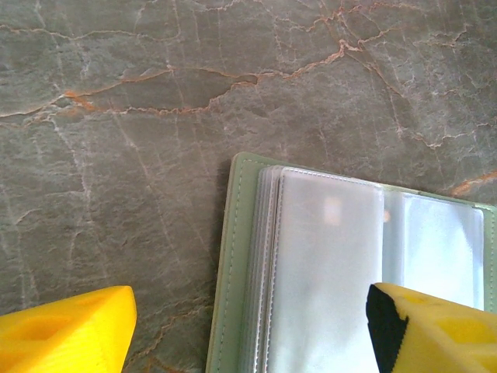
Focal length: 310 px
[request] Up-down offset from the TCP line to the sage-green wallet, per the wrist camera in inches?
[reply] 1.2 inches down
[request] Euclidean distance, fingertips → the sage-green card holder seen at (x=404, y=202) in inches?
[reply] 3.7 inches
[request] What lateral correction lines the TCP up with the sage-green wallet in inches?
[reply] 0.3 inches left
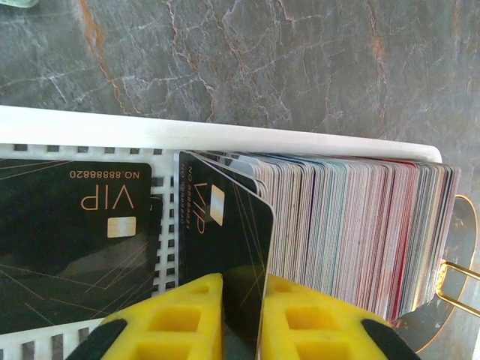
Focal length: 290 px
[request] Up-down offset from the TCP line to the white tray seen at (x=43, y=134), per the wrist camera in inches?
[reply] 2.0 inches up
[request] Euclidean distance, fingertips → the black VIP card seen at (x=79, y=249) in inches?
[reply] 2.7 inches
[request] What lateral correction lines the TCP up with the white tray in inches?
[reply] 2.0 inches left
